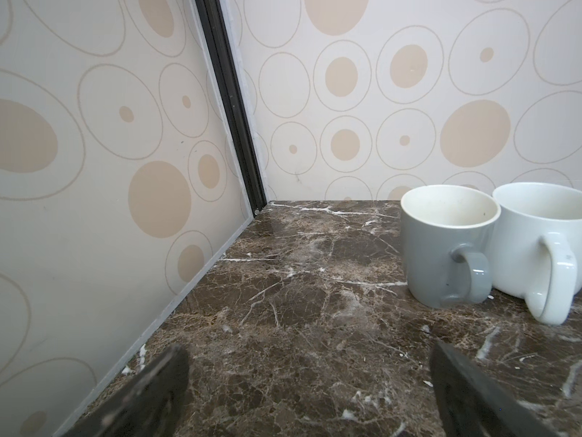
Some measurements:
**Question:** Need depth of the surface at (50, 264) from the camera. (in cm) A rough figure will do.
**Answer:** 26 cm

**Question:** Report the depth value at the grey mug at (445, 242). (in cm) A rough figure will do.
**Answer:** 19 cm

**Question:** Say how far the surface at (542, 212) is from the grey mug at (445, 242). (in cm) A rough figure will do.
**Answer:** 15 cm

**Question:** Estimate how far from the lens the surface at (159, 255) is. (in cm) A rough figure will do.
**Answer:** 37 cm

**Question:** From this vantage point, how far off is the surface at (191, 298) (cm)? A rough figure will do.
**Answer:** 33 cm

